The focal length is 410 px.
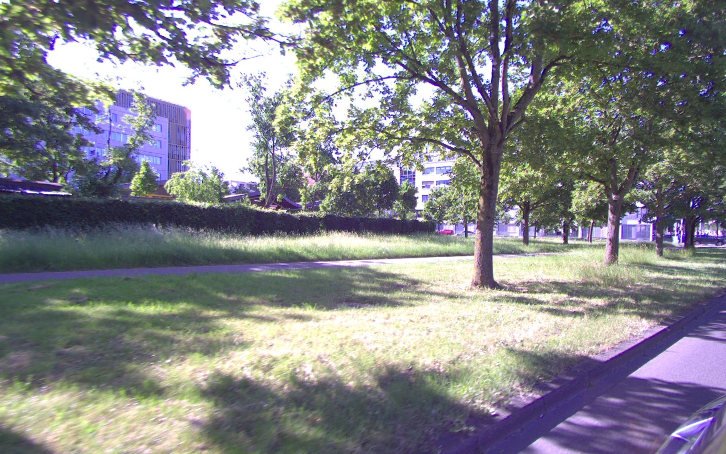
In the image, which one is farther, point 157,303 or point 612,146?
point 612,146

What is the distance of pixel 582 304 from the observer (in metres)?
7.64

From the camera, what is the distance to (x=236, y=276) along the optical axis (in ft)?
32.9

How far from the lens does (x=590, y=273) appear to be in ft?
41.6

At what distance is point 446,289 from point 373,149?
458cm

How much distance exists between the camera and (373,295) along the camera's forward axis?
8.55 meters

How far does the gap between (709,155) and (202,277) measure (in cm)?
2130

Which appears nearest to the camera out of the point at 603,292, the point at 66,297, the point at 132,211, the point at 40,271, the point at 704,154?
the point at 66,297

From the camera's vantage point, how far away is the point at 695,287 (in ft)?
32.9

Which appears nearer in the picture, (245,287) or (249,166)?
(245,287)

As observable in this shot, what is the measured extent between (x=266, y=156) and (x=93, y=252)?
2387 cm

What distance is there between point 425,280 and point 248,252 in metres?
7.00

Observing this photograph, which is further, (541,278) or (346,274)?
(541,278)

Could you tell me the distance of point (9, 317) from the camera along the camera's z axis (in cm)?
554

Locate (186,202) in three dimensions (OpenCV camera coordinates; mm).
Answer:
(-11179, -1510, 25938)

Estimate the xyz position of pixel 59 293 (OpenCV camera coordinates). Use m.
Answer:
(-5.34, 1.13, 7.15)

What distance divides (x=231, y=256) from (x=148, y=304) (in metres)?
7.15

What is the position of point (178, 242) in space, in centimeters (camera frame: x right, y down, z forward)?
(-644, 51, 1428)

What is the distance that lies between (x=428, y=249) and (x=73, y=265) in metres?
14.8

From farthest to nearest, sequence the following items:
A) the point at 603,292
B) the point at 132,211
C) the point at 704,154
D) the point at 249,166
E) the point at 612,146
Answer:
the point at 249,166, the point at 132,211, the point at 704,154, the point at 612,146, the point at 603,292

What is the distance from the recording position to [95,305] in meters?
6.57

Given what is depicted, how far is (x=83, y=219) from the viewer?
818 inches

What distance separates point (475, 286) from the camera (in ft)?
32.2
